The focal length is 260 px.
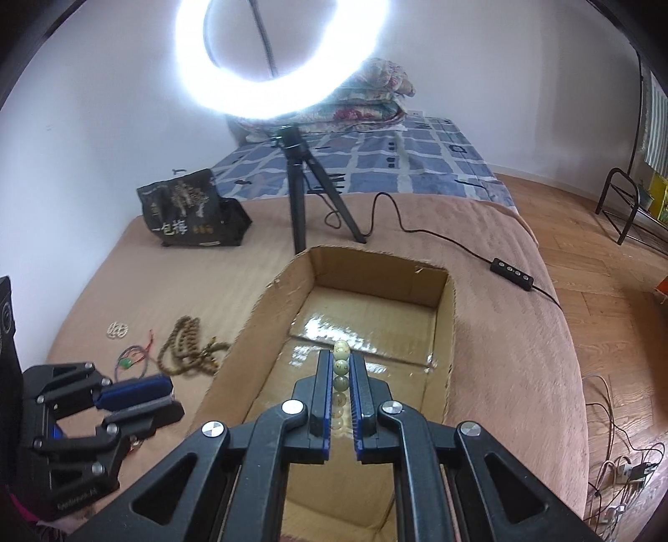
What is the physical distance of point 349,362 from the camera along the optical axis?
115 mm

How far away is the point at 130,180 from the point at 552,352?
1013 millimetres

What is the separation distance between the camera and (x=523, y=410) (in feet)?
0.618

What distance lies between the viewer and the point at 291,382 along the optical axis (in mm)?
243

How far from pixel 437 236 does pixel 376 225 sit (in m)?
0.103

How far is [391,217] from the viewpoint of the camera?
1.382ft

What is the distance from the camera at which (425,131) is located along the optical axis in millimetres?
882

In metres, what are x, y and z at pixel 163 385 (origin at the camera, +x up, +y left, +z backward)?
(-0.061, 0.110, -0.129)

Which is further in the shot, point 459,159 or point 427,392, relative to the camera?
point 459,159

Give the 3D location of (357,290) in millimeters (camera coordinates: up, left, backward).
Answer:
(-1, -26, -308)

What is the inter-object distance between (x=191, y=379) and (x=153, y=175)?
728mm

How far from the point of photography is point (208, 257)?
416mm

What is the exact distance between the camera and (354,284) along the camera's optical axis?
0.304 metres

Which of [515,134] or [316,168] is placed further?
[515,134]

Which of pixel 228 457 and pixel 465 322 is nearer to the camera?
pixel 228 457

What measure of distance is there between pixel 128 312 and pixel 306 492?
41.5 cm

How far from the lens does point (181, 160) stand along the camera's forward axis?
2.362ft
